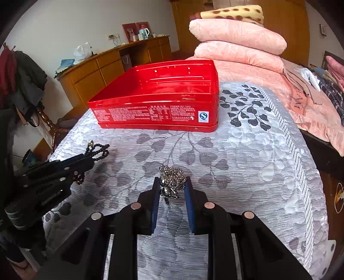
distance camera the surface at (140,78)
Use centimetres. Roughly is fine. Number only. 38
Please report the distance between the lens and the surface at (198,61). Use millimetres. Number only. 308
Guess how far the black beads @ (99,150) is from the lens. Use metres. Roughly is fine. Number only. 0.18
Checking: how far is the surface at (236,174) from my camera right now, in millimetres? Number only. 150
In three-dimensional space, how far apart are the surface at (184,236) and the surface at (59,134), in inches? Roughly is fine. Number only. 65
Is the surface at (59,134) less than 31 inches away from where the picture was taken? no
